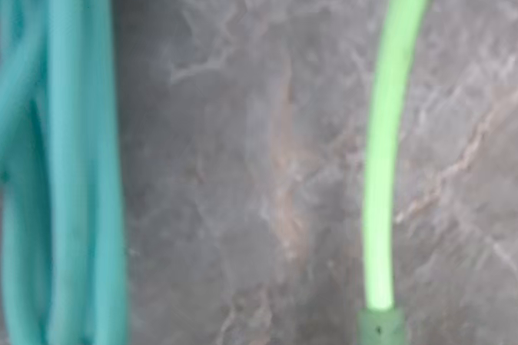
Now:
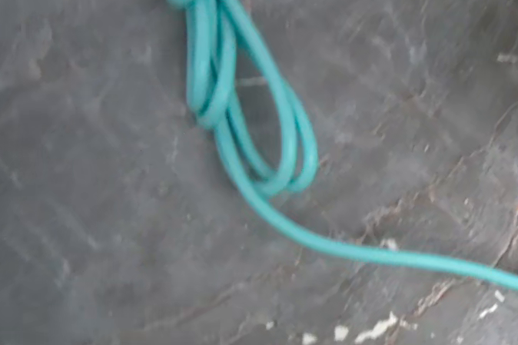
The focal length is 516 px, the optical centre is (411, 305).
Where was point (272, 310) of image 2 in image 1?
out of view
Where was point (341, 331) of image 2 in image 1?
out of view
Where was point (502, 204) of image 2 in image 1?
out of view
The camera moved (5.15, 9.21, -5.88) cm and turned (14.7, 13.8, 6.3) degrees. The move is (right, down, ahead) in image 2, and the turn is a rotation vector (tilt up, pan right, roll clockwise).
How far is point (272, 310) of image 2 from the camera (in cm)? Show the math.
Match in image 1: out of view, so can't triangulate
Depth by eye ≈ 14.3 cm
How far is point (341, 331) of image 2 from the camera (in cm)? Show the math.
Match in image 1: out of view, so can't triangulate
Depth by eye ≈ 14.7 cm
